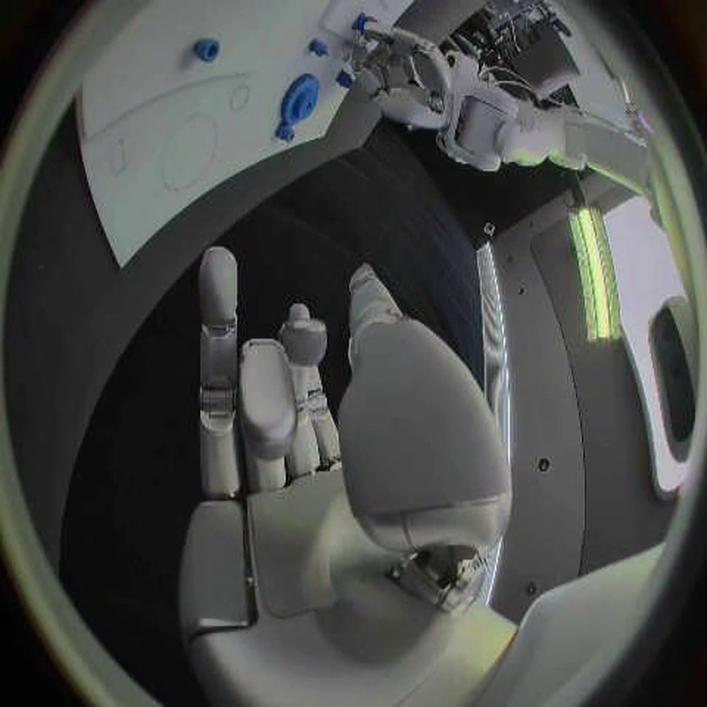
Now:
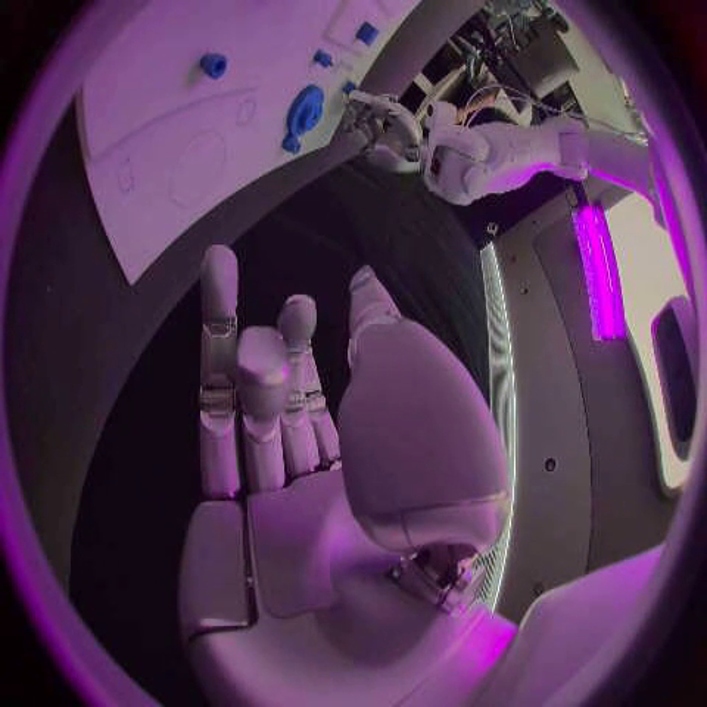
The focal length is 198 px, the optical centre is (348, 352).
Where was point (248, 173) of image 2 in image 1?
[241, 159]
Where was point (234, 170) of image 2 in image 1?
[228, 155]
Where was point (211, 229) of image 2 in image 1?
[203, 214]
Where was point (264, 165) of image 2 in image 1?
[258, 152]
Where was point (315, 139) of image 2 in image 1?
[311, 129]
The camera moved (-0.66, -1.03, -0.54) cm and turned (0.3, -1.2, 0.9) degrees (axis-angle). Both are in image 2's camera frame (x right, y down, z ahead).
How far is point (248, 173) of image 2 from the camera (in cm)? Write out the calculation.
Same point in image 1: (241, 159)
Lens distortion: too large to triangulate
Depth ~ 18.7 cm
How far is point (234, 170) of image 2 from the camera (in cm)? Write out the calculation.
Same point in image 1: (228, 155)
Lens distortion: too large to triangulate
Depth ~ 16.3 cm
